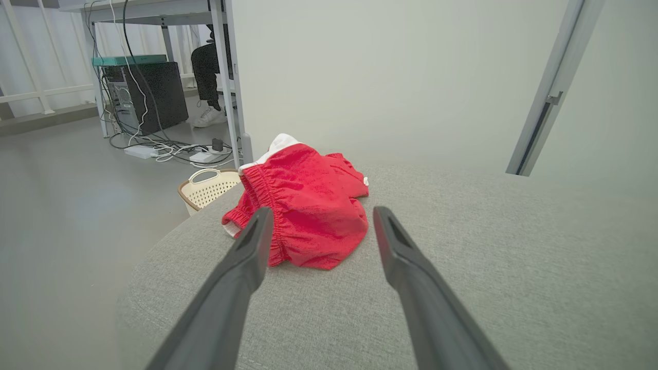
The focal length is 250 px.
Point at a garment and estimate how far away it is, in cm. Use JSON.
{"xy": [308, 205], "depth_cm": 24.1}
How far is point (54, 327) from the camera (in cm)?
64.2
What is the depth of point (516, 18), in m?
0.619
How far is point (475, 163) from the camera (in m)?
0.812
